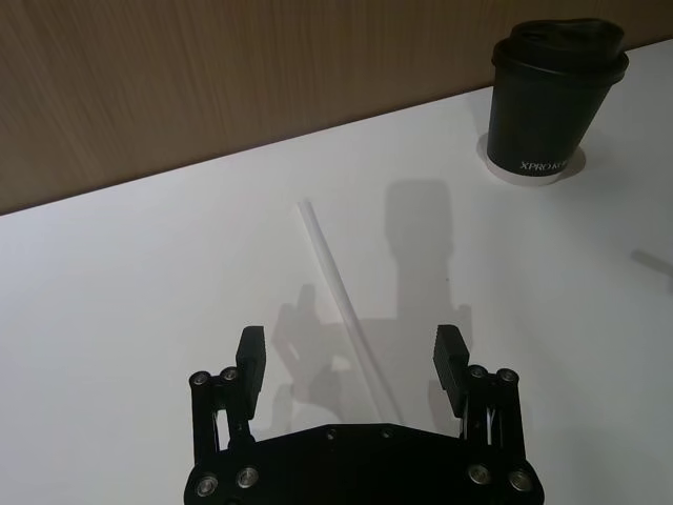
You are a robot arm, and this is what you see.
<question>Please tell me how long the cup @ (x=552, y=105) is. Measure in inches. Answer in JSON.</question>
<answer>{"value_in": 4.3}</answer>
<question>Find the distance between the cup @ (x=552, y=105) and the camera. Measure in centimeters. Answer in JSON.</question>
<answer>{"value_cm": 27.9}</answer>
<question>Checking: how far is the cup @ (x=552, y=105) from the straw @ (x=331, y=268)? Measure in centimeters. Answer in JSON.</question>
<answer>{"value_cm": 18.7}</answer>
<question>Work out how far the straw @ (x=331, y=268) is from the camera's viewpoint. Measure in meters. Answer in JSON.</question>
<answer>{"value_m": 0.284}</answer>
